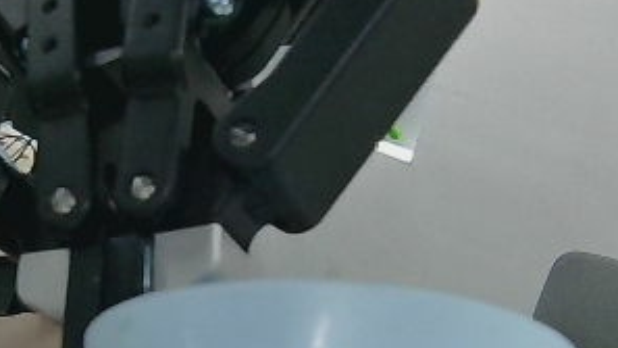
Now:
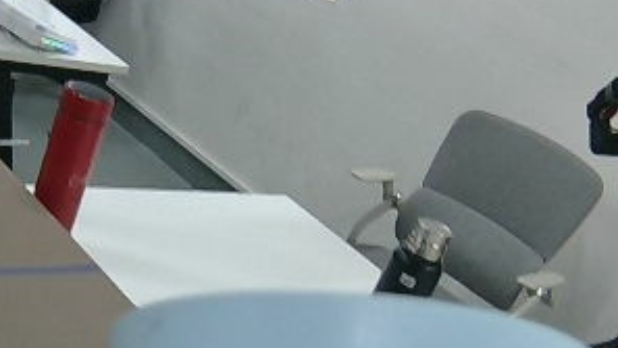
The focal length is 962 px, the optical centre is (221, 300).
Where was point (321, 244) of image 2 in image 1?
out of view
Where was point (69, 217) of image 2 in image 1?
out of view
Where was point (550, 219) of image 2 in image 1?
out of view
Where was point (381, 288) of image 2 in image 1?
out of view
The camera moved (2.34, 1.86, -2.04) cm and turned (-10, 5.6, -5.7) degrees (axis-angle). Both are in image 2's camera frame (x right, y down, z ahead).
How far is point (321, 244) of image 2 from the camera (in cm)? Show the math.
Match in image 1: out of view, so can't triangulate
Estimated depth ≈ 166.7 cm
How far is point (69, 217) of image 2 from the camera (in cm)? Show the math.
Match in image 1: out of view, so can't triangulate
Estimated depth ≈ 128.1 cm
